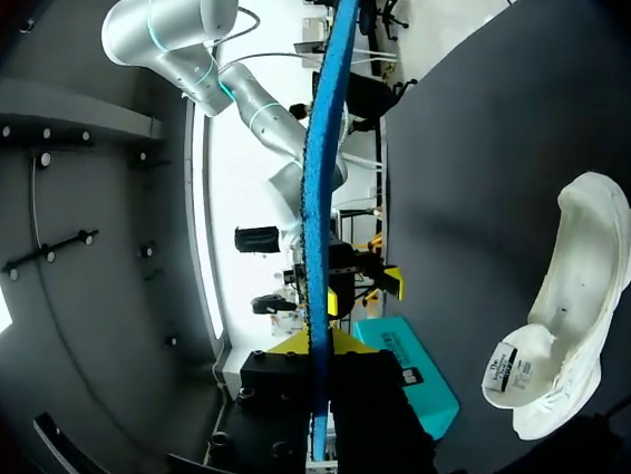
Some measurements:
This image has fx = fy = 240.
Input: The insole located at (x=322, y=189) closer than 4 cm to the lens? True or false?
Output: False.
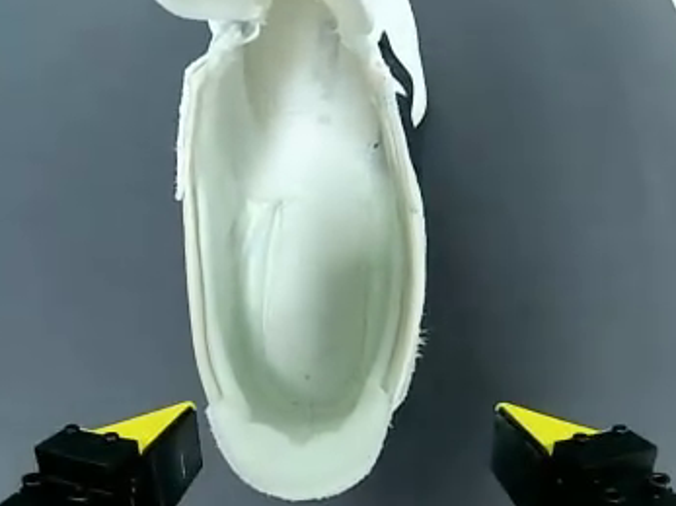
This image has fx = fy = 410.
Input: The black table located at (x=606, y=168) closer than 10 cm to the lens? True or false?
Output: False.
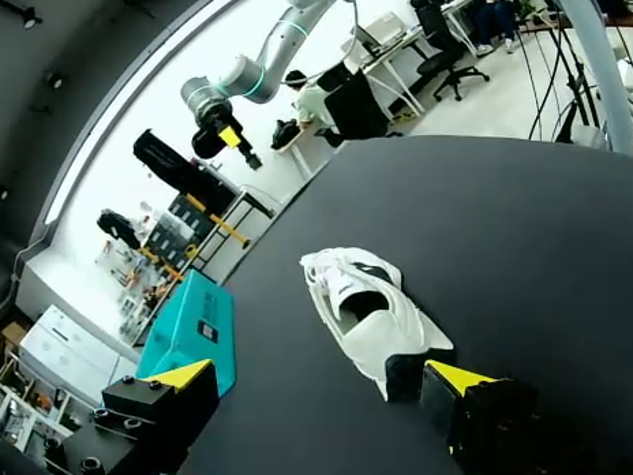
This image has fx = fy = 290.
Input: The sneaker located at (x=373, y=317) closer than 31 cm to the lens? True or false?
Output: True.
